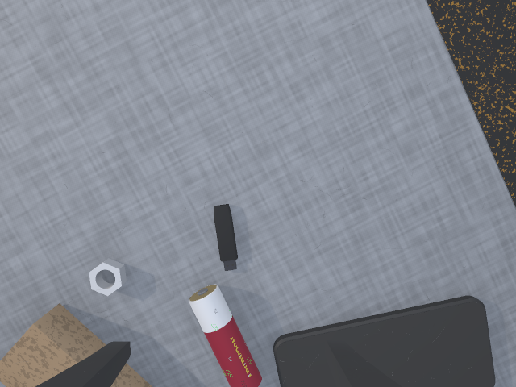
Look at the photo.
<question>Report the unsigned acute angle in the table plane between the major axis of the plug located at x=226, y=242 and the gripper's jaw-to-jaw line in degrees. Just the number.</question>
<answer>82</answer>
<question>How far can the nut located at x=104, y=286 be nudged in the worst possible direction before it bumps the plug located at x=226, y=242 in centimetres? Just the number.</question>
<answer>6.3</answer>
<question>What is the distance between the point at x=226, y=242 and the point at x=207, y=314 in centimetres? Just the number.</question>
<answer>4.6</answer>
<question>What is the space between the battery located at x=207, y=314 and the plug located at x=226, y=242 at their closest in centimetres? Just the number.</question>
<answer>1.0</answer>
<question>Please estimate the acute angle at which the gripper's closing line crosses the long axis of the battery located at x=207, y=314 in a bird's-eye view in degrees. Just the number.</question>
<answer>66</answer>
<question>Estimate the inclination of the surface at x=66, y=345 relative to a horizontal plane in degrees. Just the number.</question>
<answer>90</answer>
